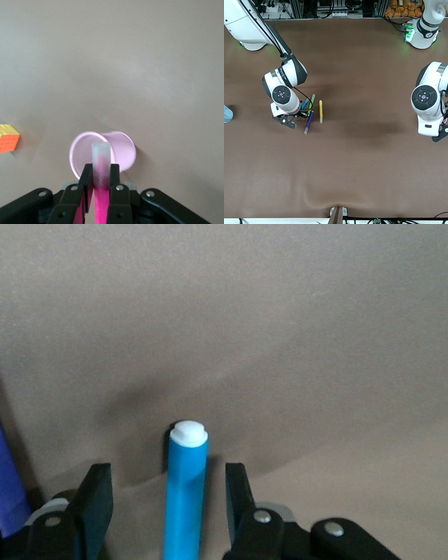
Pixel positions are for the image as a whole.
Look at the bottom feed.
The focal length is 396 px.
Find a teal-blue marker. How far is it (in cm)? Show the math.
Pixel: (185, 500)
Opposite edges: (166, 500), (203, 503)
Span in the image = √((203 - 166)² + (503 - 500)²) = 37 px
Physical span ≈ 1.6 cm
Depth = focal length · physical span / span in the image = 396 · 1.6 / 37 = 17.1 cm
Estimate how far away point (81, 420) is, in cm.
16.1
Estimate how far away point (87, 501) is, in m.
0.128
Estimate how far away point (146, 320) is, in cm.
15.4
